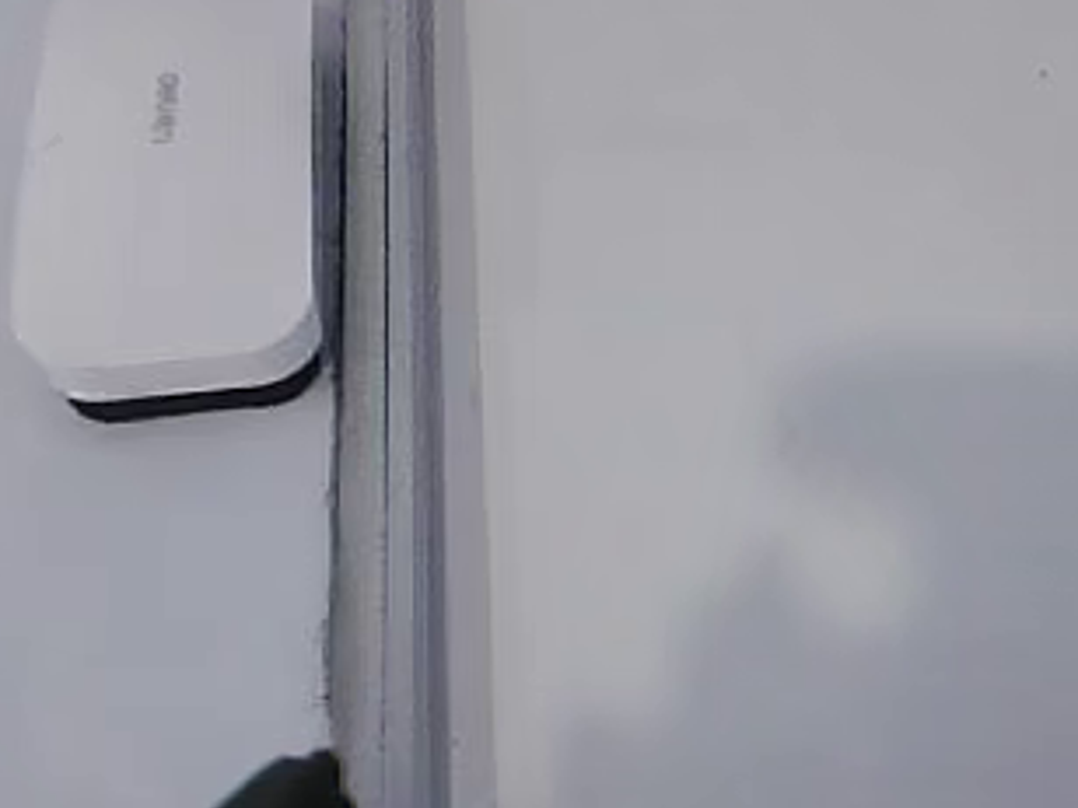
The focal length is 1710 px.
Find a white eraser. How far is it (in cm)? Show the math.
Position in the image: (166, 215)
Opposite edges: (24, 187), (314, 183)
Apparent span = sqrt((314 - 24)^2 + (187 - 183)^2) = 290 px
Actual span ≈ 6.3 cm
Distance from the camera = focal length * actual span / apparent span = 1710 * 6.3 / 290 = 37.1 cm
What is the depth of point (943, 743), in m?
0.341
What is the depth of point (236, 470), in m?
0.366
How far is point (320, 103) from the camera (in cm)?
41.6
